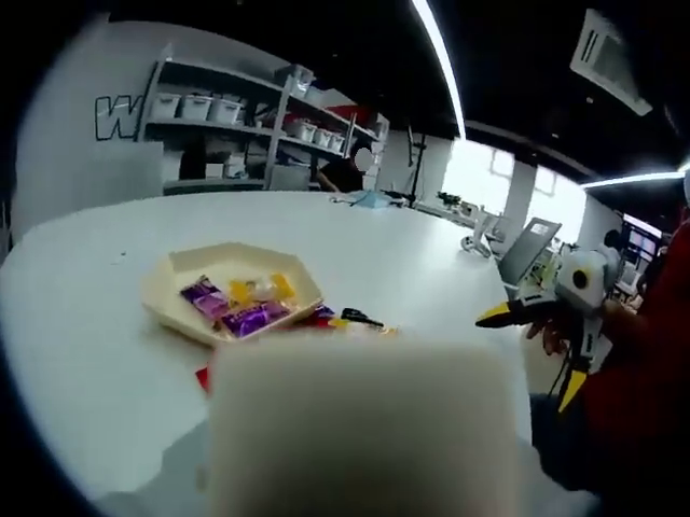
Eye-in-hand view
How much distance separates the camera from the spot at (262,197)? 96.7 centimetres
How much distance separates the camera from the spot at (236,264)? 31.2 centimetres
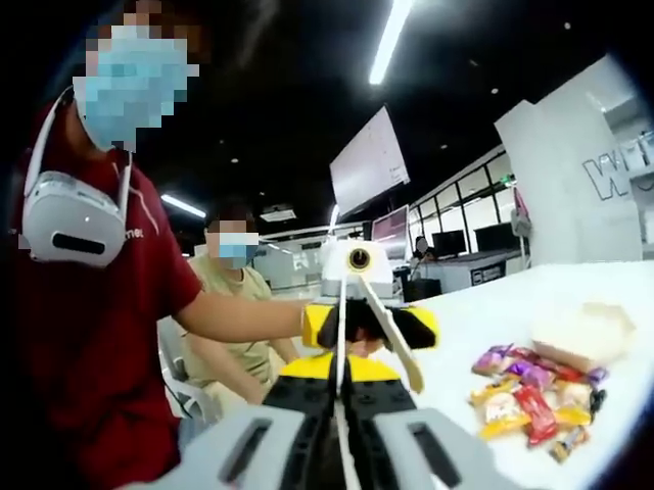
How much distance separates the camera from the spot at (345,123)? 222.1 centimetres
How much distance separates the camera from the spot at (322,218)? 452.9 centimetres
